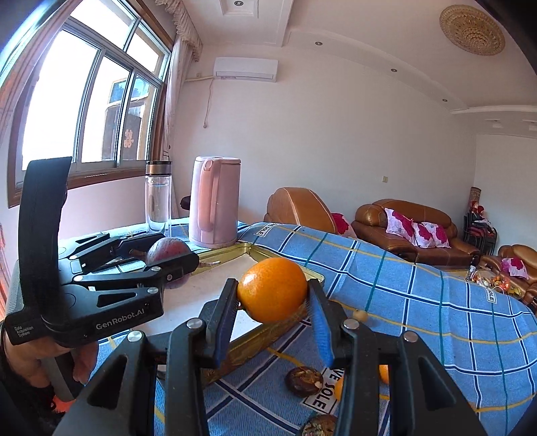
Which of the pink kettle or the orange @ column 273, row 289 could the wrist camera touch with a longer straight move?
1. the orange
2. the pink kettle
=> 2.
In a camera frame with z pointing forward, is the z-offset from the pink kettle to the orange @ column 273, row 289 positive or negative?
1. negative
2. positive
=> 1.
